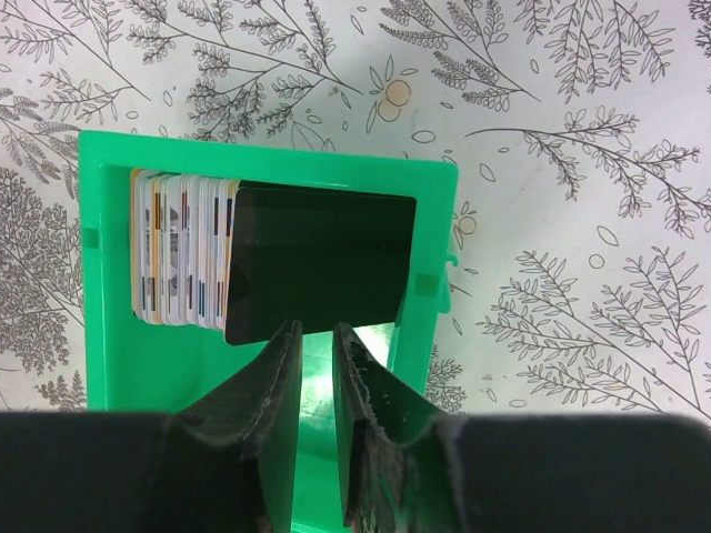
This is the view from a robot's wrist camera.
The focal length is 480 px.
1. So which is further, pixel (74, 386) or pixel (710, 348)? Format: JSON
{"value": "pixel (74, 386)"}
2. What's the 3D distance pixel (40, 203) to pixel (623, 210) (metres)? Format: JSON
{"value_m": 0.278}
3. Which is at less depth: pixel (534, 96) or pixel (40, 203)? Format: JSON
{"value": "pixel (534, 96)"}
4. Estimate the camera's range to pixel (691, 379). [metres] Format: JSON
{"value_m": 0.214}
